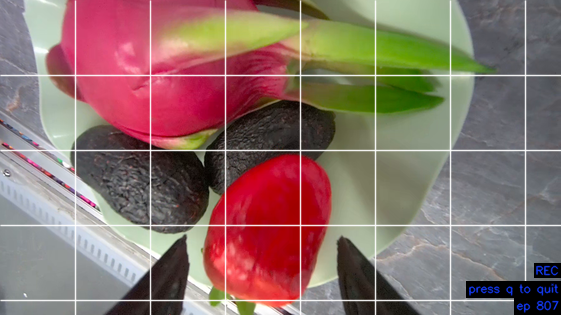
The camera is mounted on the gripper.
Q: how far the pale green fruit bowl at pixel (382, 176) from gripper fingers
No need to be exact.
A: 7 cm
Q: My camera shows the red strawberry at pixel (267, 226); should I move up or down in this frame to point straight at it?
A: up
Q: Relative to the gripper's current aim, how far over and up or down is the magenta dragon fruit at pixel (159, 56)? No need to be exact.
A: left 3 cm and up 8 cm
